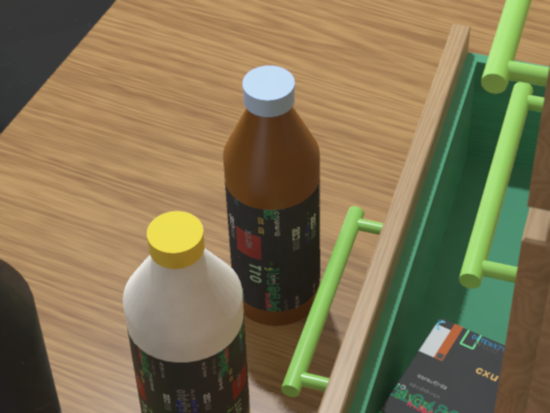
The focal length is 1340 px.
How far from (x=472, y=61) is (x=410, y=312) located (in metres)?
0.189

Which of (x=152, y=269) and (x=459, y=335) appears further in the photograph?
(x=459, y=335)

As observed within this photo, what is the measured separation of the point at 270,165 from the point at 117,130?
0.265 metres

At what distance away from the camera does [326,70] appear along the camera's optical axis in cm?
106.5

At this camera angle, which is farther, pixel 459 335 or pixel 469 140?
pixel 469 140

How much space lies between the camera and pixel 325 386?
76.6 centimetres

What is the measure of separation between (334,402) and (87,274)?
0.286 metres

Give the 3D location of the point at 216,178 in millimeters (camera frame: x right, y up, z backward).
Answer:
(-43, 20, -985)

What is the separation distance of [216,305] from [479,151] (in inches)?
12.21

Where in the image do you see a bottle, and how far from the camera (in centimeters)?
(273,201), 80.3 centimeters

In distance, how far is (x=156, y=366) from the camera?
0.749 metres

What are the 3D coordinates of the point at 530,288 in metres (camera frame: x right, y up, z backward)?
(0.084, -0.027, -0.441)

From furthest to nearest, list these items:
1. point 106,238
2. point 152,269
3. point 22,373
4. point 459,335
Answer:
point 106,238 → point 459,335 → point 152,269 → point 22,373

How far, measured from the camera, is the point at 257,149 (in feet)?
2.579

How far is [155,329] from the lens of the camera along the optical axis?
729 mm

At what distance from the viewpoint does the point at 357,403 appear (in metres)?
0.718

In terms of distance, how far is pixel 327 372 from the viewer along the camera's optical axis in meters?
0.861

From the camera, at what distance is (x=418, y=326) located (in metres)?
0.867
